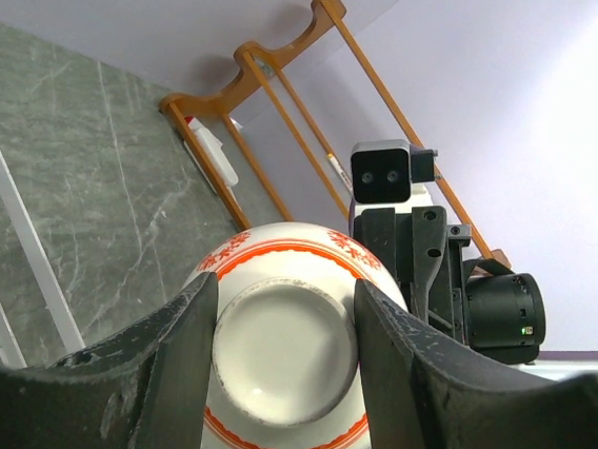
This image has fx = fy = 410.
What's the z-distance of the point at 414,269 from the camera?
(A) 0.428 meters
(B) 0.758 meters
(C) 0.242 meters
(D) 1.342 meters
C
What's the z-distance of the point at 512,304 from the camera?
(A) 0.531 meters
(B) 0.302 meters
B
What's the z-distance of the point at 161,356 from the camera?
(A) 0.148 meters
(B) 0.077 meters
B
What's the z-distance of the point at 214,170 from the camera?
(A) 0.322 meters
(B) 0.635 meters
B
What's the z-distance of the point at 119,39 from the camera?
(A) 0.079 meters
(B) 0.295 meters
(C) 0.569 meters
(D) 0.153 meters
C
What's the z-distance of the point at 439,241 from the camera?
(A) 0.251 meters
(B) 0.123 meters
A
